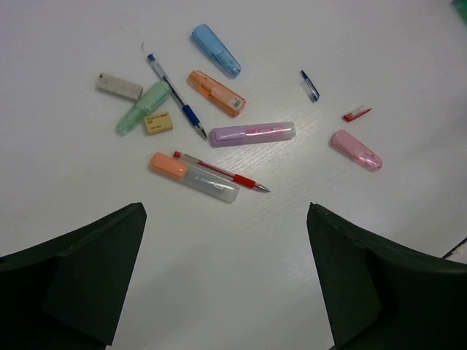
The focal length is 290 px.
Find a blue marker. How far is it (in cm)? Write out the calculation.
Position in the image: (215, 51)
Endpoints: (195, 27), (237, 75)
Apparent span = sqrt((237 - 195)^2 + (75 - 27)^2) = 64 px
Actual span: about 8.6 cm
Depth = focal length * actual span / apparent span = 290 * 8.6 / 64 = 39.0 cm
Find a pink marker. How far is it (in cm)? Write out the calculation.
Position in the image: (355, 150)
Endpoints: (332, 135), (381, 167)
Apparent span = sqrt((381 - 332)^2 + (167 - 135)^2) = 59 px
Actual span: about 8.9 cm
Depth = focal length * actual span / apparent span = 290 * 8.9 / 59 = 43.7 cm
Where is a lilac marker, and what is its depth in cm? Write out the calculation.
Position in the image: (252, 133)
Endpoints: (209, 138), (295, 130)
Apparent span = sqrt((295 - 209)^2 + (138 - 130)^2) = 86 px
Actual span: about 12.0 cm
Depth = focal length * actual span / apparent span = 290 * 12.0 / 86 = 40.5 cm
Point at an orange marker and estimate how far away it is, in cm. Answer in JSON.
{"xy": [217, 92], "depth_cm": 38.4}
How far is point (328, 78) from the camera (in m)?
0.433
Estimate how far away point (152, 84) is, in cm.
38.0
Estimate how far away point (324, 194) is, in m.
0.406
